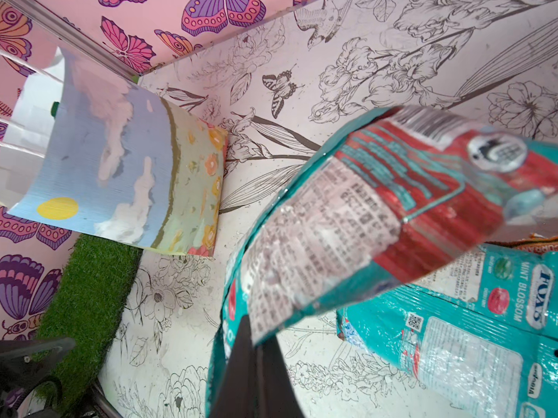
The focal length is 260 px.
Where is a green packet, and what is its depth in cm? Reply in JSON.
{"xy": [503, 372], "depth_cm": 18.6}
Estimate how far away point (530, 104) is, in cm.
25.4
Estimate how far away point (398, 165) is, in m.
0.081
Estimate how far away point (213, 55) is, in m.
0.596
